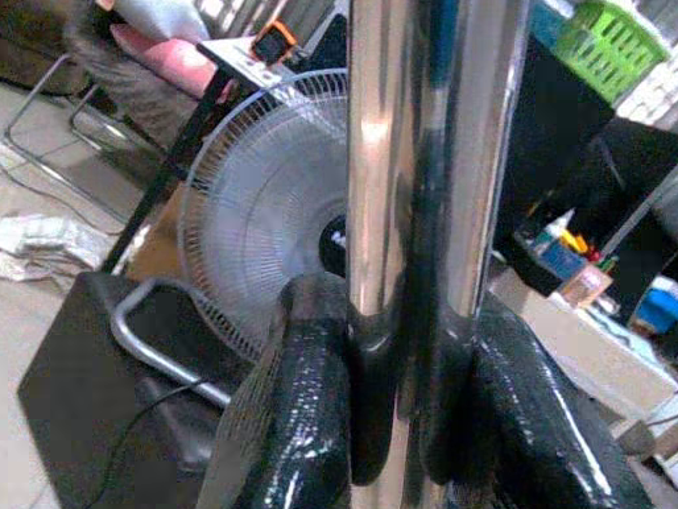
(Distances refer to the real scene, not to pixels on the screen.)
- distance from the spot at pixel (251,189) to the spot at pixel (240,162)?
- about 3.9 cm
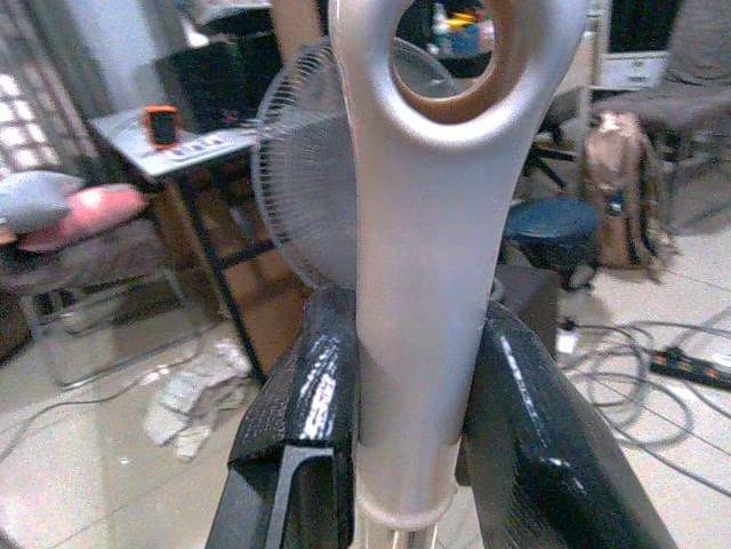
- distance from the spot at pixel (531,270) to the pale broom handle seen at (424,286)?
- about 99.8 cm
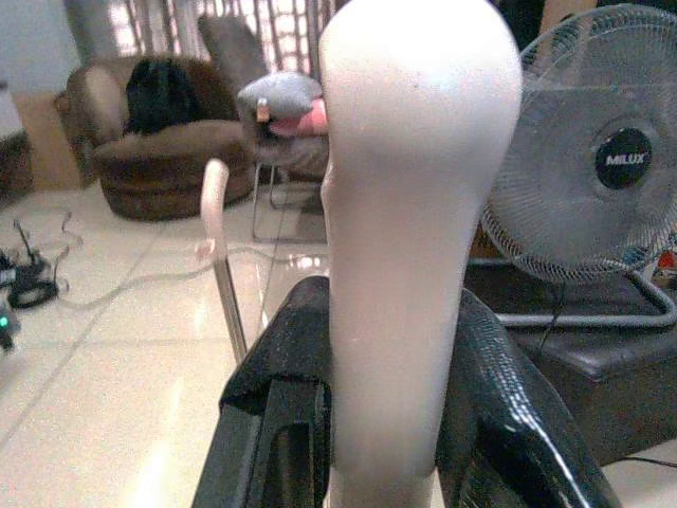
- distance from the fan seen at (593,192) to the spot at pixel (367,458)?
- about 80.7 cm
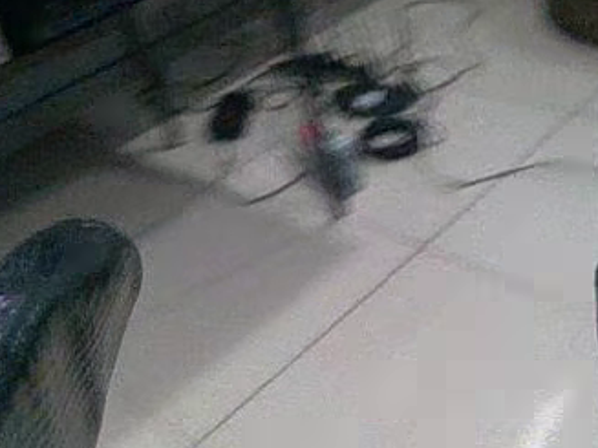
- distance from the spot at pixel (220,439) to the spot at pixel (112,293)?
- about 100.2 cm
